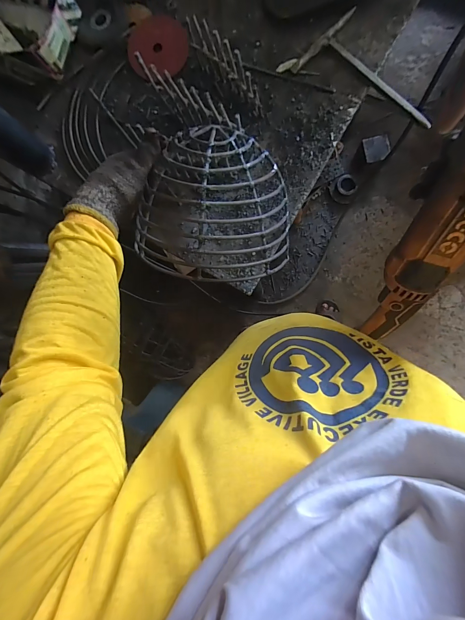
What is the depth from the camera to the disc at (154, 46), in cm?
49.8
